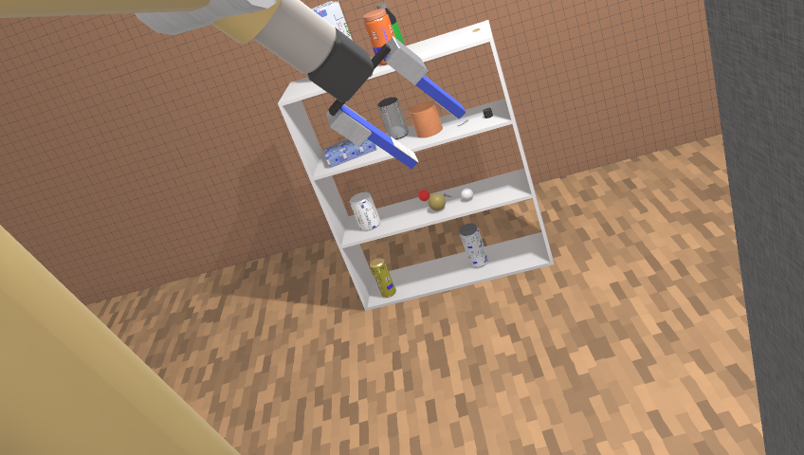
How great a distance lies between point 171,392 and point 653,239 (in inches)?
83.82

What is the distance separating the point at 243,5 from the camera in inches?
26.30

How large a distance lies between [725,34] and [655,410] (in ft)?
4.67

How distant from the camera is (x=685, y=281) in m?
2.11

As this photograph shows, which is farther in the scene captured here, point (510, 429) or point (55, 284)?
point (510, 429)

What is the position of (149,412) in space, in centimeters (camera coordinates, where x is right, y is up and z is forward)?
(-13.3, -9.8, 38.8)

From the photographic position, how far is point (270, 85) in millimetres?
2790

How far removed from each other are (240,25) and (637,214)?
2030 millimetres

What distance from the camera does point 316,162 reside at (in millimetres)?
2368

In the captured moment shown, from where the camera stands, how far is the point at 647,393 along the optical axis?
1.78 metres

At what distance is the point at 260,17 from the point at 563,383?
4.778 feet

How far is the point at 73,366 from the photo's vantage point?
35.0 cm

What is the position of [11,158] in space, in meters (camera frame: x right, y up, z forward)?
(-1.586, 0.279, 2.992)

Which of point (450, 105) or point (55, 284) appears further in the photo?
point (450, 105)

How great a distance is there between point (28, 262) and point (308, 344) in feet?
7.03

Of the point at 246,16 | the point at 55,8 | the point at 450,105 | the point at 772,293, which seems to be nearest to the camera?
the point at 55,8

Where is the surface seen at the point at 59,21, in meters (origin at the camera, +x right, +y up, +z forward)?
(-1.263, 0.760, 2.713)

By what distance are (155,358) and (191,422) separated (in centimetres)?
243.8

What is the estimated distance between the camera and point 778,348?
56.0cm

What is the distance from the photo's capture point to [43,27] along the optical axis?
2726 mm

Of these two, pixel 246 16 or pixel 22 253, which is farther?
pixel 246 16

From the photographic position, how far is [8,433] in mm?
339

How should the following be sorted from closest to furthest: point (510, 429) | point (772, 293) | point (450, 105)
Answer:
point (772, 293), point (450, 105), point (510, 429)
